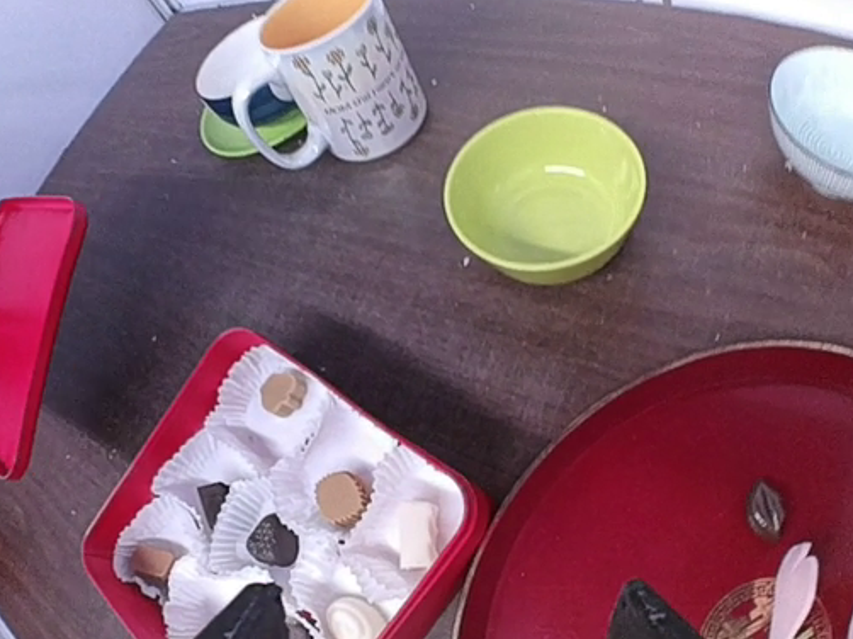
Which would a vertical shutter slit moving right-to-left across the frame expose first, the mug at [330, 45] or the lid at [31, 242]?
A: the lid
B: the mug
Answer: B: the mug
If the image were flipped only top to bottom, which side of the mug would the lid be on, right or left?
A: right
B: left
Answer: B: left
